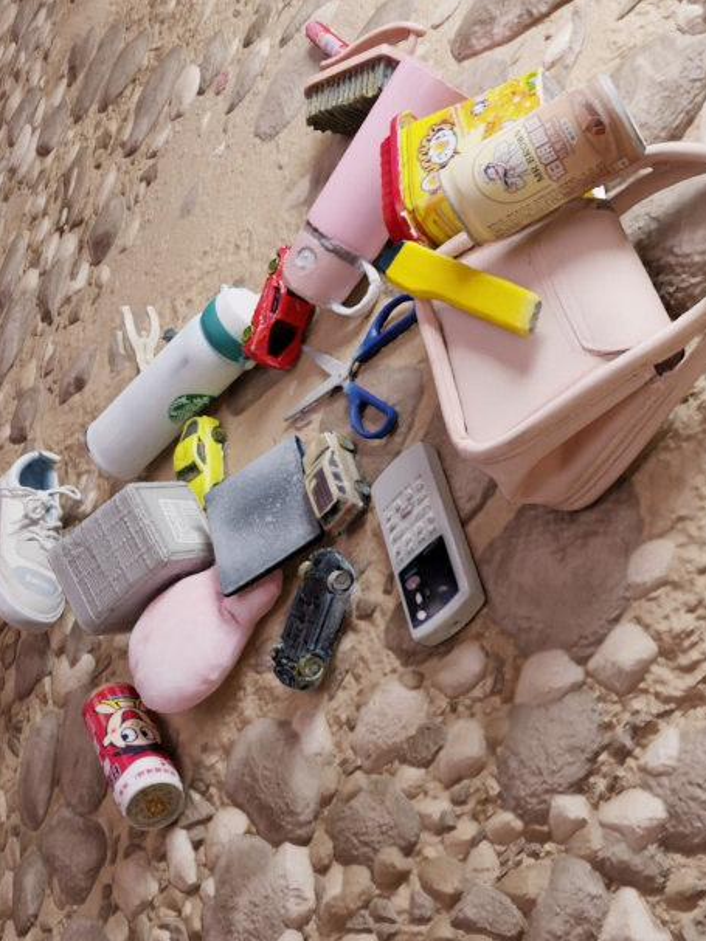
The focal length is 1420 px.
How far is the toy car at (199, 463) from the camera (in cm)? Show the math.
Edges: (207, 415), (203, 510)
Real size across the view ≈ 8.4 cm
Size in pixels = sqrt((207 - 203)^2 + (510 - 415)^2) = 95 px
Depth = focal length * real size / size in pixels = 1420 * 8.4 / 95 = 125.6 cm
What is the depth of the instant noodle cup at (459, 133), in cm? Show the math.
Edges: (537, 67), (412, 240)
Real size across the view ≈ 14.5 cm
Size in pixels = sqrt((537 - 412)^2 + (240 - 67)^2) = 213 px
Depth = focal length * real size / size in pixels = 1420 * 14.5 / 213 = 96.7 cm
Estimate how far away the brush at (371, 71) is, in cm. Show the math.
Edges: (304, 33), (425, 33)
Real size across the view ≈ 10.2 cm
Size in pixels = 425 - 304 = 121 px
Depth = focal length * real size / size in pixels = 1420 * 10.2 / 121 = 119.7 cm
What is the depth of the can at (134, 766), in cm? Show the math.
Edges: (103, 685), (164, 828)
Real size across the view ≈ 12.7 cm
Size in pixels = sqrt((164 - 103)^2 + (828 - 685)^2) = 155 px
Depth = focal length * real size / size in pixels = 1420 * 12.7 / 155 = 116.3 cm
